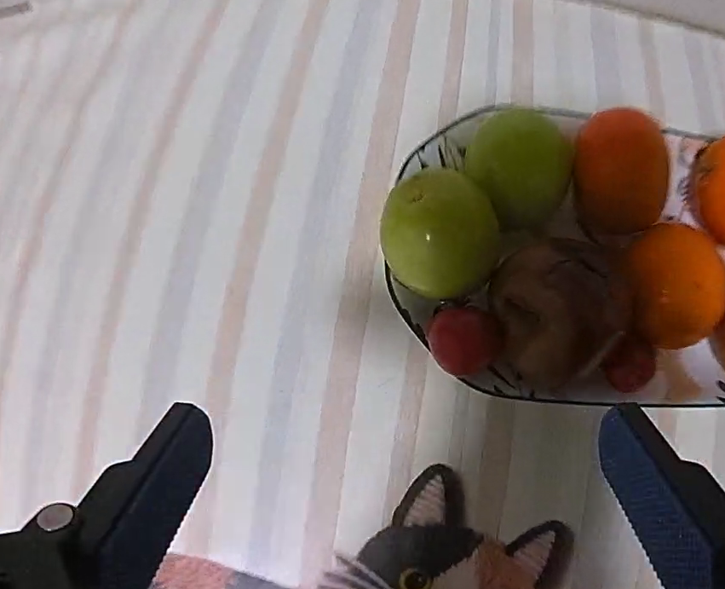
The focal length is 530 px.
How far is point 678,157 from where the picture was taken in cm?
25.9

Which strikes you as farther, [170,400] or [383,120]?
[383,120]

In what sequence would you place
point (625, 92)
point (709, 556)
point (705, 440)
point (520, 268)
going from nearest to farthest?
point (709, 556), point (520, 268), point (705, 440), point (625, 92)

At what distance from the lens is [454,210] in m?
0.212

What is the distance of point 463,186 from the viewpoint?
21.6 centimetres

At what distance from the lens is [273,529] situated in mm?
248

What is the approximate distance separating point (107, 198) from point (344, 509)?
0.770 feet

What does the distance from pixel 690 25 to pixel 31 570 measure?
0.462 m

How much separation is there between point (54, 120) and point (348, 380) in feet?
0.945

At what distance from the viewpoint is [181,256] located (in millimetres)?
289

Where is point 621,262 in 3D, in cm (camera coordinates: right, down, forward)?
(12.2, -1.4, 22.5)

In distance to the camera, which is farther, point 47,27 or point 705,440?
point 47,27

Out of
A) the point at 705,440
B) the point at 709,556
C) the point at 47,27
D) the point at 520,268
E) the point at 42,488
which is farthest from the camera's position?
the point at 47,27

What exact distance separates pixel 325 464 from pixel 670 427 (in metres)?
0.185

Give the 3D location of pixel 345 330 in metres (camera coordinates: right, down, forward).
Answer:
(-0.009, 0.019, 0.271)

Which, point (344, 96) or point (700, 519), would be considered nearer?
point (700, 519)

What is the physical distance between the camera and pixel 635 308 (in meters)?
0.218

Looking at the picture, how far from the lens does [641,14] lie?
31.0cm

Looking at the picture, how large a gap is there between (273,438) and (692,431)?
22.7cm

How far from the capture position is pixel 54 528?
0.230 ft

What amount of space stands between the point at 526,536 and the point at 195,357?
197 millimetres

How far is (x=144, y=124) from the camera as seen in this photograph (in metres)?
0.316

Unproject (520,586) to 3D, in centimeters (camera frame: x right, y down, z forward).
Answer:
(7.8, 15.1, 22.9)
